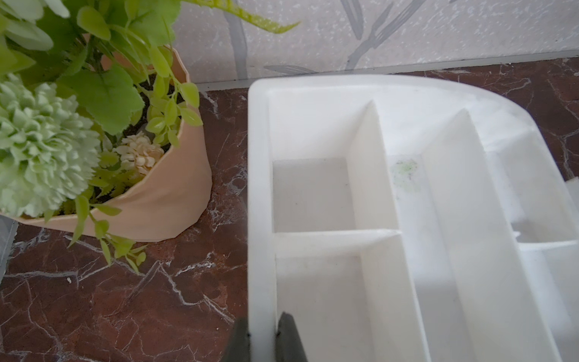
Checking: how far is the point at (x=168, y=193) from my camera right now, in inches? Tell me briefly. From the viewpoint of this photo, the point at (x=168, y=193) is 9.0 inches away.
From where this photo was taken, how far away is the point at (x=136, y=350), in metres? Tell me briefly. Along the camera's viewing axis, the point at (x=136, y=350) is 0.299 metres out.
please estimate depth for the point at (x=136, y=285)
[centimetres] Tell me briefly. The range from the camera to the point at (x=136, y=285) is 32.7 centimetres.
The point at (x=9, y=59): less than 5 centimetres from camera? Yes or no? No
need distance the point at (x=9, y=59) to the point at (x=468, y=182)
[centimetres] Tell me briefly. The point at (x=9, y=59) and the point at (x=468, y=182) sit about 22.6 centimetres from each other.
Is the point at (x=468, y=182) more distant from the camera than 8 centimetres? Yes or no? Yes
